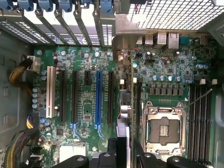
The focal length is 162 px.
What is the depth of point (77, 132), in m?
0.28
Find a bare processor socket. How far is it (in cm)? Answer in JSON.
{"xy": [163, 131], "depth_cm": 28.1}
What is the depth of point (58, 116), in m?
0.28
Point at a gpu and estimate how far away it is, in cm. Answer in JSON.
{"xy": [122, 131], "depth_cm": 14.8}
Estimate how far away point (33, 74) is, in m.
0.28
